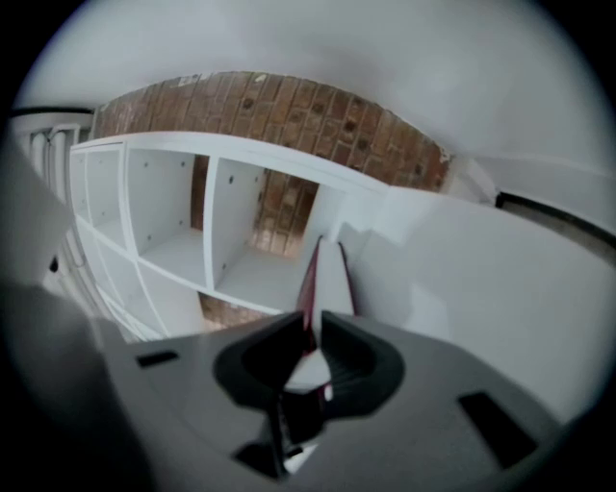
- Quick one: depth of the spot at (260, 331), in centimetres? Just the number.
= 6.9
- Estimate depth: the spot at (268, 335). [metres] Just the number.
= 0.068
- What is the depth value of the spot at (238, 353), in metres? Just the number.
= 0.048
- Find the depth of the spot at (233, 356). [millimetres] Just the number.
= 46
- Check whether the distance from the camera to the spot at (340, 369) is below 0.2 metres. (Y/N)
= Y.
